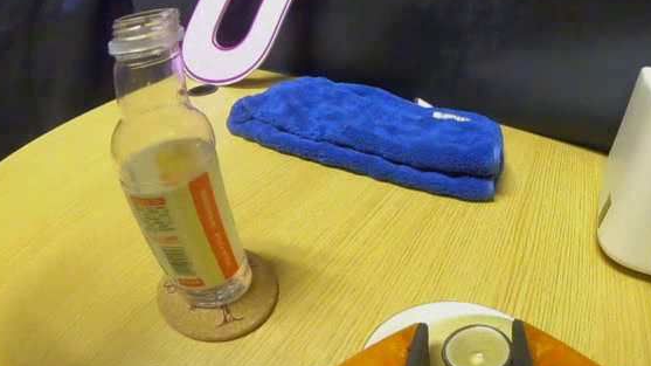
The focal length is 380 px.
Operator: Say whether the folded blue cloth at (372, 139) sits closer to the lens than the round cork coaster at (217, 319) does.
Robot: No.
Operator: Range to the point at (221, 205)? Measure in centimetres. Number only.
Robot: 20.3
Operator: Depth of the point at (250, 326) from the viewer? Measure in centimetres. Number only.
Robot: 22.3
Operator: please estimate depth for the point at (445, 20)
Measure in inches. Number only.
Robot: 19.5
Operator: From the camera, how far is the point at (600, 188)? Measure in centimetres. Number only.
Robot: 33.4
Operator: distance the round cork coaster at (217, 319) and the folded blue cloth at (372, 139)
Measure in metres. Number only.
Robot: 0.261
